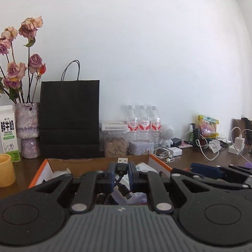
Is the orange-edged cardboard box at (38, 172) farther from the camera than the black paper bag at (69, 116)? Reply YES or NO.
NO.
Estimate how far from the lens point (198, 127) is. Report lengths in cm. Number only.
85.3
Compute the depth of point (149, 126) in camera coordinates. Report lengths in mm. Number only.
714
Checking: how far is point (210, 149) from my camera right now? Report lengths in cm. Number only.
72.8
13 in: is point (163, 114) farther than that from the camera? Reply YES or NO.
YES.
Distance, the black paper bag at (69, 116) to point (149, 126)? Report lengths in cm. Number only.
37.9
